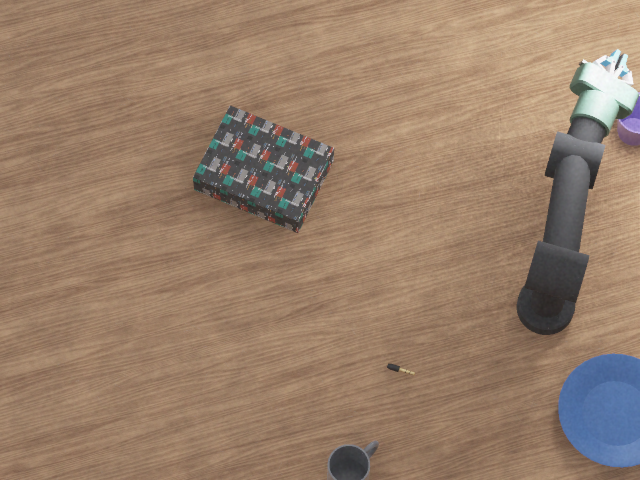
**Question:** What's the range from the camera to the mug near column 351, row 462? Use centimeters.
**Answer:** about 375 cm

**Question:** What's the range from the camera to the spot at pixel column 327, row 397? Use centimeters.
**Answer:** about 380 cm

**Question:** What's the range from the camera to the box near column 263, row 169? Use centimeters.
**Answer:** about 391 cm

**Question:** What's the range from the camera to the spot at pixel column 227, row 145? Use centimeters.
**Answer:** about 392 cm

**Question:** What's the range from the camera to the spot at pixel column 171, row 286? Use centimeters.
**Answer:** about 388 cm

